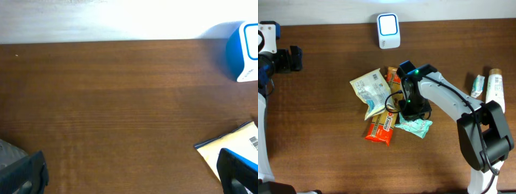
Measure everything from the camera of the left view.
Operator: What lateral offset do the fingertips have to make up to be aligned with the scanner at (252, 45)? Measure in meters.
Robot: right by 0.273
Operator: Measured only along the gripper's pointing direction, how far away from the fingertips is the scanner at (252, 45)? Measure in meters.
Robot: 0.336
Operator: What up/down adjustment of the end effector, in its own frame, centers it on the scanner at (252, 45)? Measure in meters.
Robot: up by 0.006
